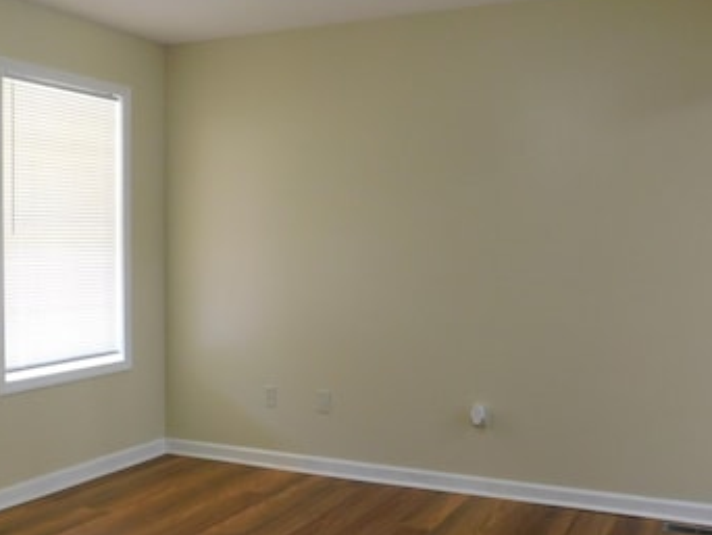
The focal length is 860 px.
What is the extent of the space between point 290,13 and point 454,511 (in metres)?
2.69

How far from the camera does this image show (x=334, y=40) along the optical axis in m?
4.79

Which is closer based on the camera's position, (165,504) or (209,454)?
(165,504)

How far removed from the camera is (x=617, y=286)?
13.8ft

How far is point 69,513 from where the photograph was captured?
13.4 feet

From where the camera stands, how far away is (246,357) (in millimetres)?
5075

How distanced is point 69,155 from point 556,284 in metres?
2.65

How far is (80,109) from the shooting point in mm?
4640

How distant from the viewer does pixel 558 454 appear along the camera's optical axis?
171 inches

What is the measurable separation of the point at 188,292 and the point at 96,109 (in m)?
1.23

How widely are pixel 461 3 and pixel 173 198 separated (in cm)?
210

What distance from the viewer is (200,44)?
16.9 ft

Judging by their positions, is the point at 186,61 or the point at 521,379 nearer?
the point at 521,379

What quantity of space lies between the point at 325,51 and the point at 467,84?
86cm

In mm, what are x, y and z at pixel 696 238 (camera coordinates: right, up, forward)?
(1576, 135, 4067)

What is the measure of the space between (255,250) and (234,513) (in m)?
1.58

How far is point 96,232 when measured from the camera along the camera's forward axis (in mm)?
4787

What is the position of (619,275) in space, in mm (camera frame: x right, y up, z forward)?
(1265, -41, 4200)

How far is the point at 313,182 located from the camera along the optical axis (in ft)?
16.0

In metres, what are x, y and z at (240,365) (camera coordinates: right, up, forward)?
(-0.70, -0.59, 5.10)

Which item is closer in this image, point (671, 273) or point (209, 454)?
point (671, 273)
